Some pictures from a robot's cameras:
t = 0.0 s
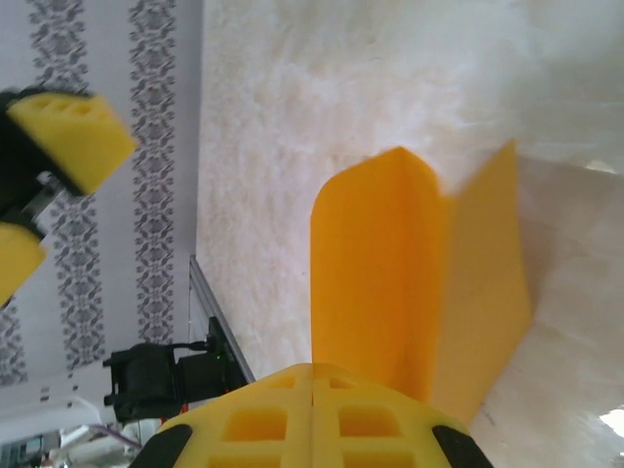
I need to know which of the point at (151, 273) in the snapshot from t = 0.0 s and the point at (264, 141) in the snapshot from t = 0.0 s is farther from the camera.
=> point at (151, 273) in the snapshot from t = 0.0 s
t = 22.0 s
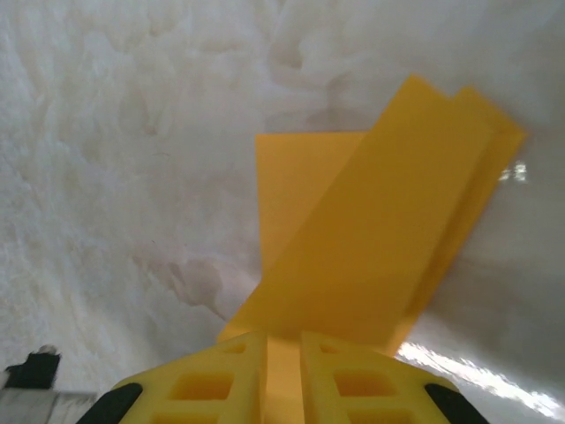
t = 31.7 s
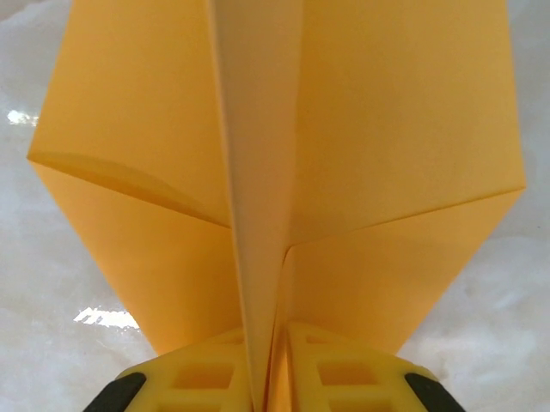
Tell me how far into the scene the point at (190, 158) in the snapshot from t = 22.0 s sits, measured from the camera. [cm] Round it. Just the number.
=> 15
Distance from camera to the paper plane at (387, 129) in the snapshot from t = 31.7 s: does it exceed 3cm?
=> yes
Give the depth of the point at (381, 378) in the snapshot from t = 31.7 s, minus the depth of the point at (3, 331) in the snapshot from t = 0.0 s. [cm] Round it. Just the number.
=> -60
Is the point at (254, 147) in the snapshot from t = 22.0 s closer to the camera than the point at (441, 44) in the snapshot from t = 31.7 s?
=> no
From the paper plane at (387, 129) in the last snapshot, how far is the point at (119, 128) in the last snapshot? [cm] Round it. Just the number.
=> 6
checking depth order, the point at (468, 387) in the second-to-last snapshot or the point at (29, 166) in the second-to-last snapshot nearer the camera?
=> point at (468, 387) in the second-to-last snapshot
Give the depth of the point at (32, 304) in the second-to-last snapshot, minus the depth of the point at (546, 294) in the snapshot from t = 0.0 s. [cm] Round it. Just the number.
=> 20
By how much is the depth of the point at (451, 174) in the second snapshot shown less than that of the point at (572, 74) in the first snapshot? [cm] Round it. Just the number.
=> 4
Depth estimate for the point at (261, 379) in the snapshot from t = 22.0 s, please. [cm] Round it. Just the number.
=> 8
